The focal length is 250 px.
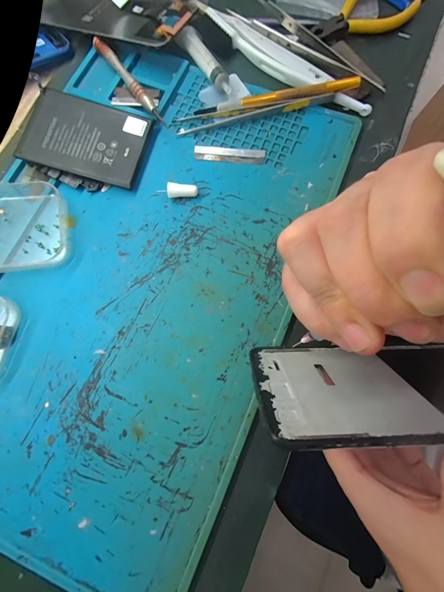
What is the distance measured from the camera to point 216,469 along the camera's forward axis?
16.0 cm

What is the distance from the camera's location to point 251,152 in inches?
8.10

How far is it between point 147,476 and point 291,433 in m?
0.11

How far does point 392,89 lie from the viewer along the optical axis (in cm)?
21.8

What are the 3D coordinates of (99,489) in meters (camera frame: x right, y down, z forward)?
(-0.077, 0.121, 0.158)

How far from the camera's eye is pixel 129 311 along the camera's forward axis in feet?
0.60

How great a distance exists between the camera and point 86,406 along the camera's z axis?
0.553 ft

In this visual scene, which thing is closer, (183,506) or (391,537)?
(391,537)

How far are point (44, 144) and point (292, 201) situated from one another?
0.20 metres

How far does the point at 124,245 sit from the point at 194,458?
15.6cm

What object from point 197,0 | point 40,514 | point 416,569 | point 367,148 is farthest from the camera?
point 197,0

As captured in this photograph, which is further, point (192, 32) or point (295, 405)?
point (192, 32)

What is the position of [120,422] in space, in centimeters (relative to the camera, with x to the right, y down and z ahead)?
(-6.7, 8.3, 16.6)

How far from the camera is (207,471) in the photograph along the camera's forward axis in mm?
159

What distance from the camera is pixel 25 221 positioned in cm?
18.9

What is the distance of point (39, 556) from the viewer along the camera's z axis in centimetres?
15.1

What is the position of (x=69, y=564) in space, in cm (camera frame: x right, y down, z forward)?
(-9.1, 16.0, 15.1)

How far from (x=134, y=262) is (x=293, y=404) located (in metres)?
0.14

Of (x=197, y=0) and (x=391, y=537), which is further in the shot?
(x=197, y=0)

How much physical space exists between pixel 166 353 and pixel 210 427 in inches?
2.23

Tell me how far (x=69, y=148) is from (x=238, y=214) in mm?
139

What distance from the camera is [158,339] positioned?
0.18 m

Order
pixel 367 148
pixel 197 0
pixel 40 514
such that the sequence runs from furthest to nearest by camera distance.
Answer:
pixel 197 0 → pixel 367 148 → pixel 40 514
